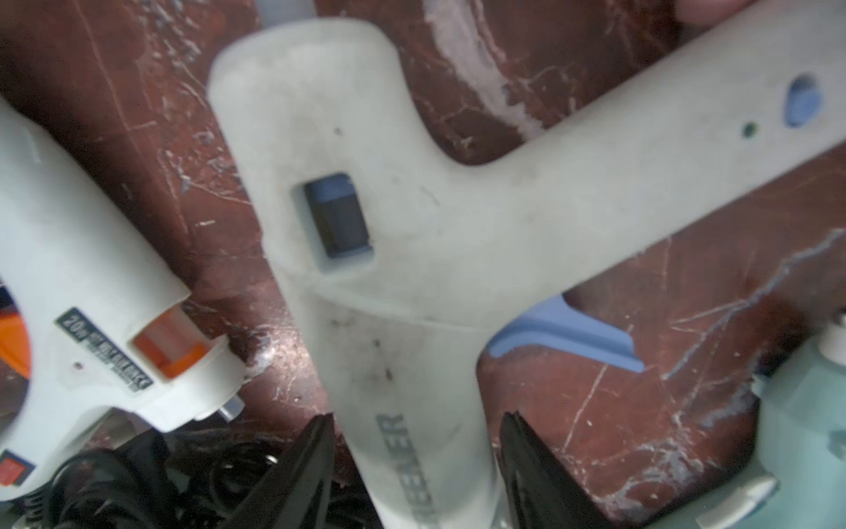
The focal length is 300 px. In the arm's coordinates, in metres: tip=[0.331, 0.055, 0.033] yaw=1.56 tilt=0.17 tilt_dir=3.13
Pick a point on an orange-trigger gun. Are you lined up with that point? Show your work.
Orange-trigger gun: pixel (92, 320)
Spot straight below the gripper: (417, 430)
Gap right in the picture ~ -0.094 m
Gap up in the picture ~ 0.035 m
Picture right, in the arm's axes = (cos(yaw), sin(yaw)) = (cos(1.56), sin(1.56)) = (0.011, 1.000)
Picture up, in the arm's axes = (-sin(yaw), cos(yaw)) = (-1.000, 0.011)
Move = gap right * picture right + gap up * picture up = -0.094 * (0.011, 1.000) + 0.035 * (-1.000, 0.011) = (-0.036, -0.094) m
Target = tip + move = (0.331, 0.055) + (-0.036, -0.094) = (0.295, -0.039) m
Distance to move = sqrt((-0.036)**2 + (-0.094)**2) = 0.101 m
Lined up (within 0.02 m)? 0.101 >= 0.02, so no
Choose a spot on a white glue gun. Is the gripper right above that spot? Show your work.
White glue gun: pixel (411, 255)
Spot straight below the gripper: (417, 430)
Gap right in the picture ~ -0.002 m
Gap up in the picture ~ 0.060 m
Picture right, in the arm's axes = (cos(yaw), sin(yaw)) = (cos(1.56), sin(1.56)) = (0.011, 1.000)
Picture up, in the arm's axes = (-sin(yaw), cos(yaw)) = (-1.000, 0.011)
Move = gap right * picture right + gap up * picture up = -0.002 * (0.011, 1.000) + 0.060 * (-1.000, 0.011) = (-0.060, -0.001) m
Target = tip + move = (0.331, 0.055) + (-0.060, -0.001) = (0.271, 0.054) m
Distance to move = sqrt((-0.060)**2 + (-0.001)**2) = 0.060 m
Lined up (within 0.02 m)? 0.060 >= 0.02, so no
